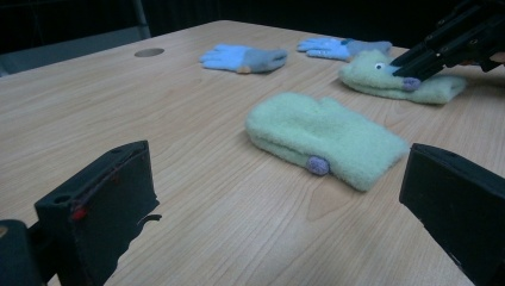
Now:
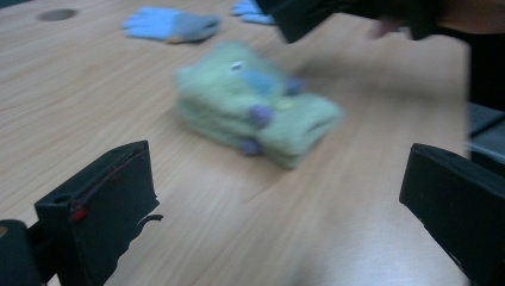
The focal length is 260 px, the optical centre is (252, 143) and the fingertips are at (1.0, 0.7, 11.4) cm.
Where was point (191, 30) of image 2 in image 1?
[259, 63]
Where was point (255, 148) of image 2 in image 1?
[323, 168]
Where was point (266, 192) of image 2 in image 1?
[336, 212]
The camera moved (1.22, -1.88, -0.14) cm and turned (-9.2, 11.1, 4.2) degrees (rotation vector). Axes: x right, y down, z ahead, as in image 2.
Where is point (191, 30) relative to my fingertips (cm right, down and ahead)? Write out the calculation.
In image 1: (259, 63)
Lens distortion: small
Corrected for the turn = (259, 63) rotated by (9.2, -11.1, -4.2) degrees = (199, 14)
Disparity in y = 14 - 30 = -16 px
Pixels from centre = 14 - 143 = -129 px
Depth = (focal length · move down - pixels from centre · move ahead) / disparity = (260 · (-1.88) - (-129) · (-0.14)) / (-16) = (-488.8 - 18.06) / (-16) = -506.86 / (-16) = 31.7 cm
Right of the camera ≈ -7.6 cm
Down from the camera ≈ -13.9 cm
From the fingertips = (right, down, depth) - fingertips = (-7.6, -13.9, 31.7) - (1.0, 0.7, 11.4) = (-8.6, -14.6, 20.3) cm
Between the fingers? no
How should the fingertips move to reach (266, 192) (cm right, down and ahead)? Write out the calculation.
In image 1: (336, 212)
Lens distortion: small
Corrected for the turn = (336, 212) rotated by (9.2, -11.1, -4.2) degrees = (284, 163)
Disparity in y = 163 - 192 = -29 px
Pixels from centre = 163 - 143 = 20 px
Depth = (focal length · move down - pixels from centre · move ahead) / disparity = (260 · (-1.88) - 20 · (-0.14)) / (-29) = (-488.8 - (-2.8)) / (-29) = -486 / (-29) = 16.8 cm
Right of the camera = (x - centre x) · depth / focal length = (266 - 252) · 16.8 / 260 = 0.9 cm
Down from the camera = (y - centre y) · depth / focal length = (192 - 143) · 16.8 / 260 = 3.2 cm
From the fingertips = (right, down, depth) - fingertips = (0.9, 3.2, 16.8) - (1.0, 0.7, 11.4) = (-0.1, 2.5, 5.4) cm
Between the fingers? no
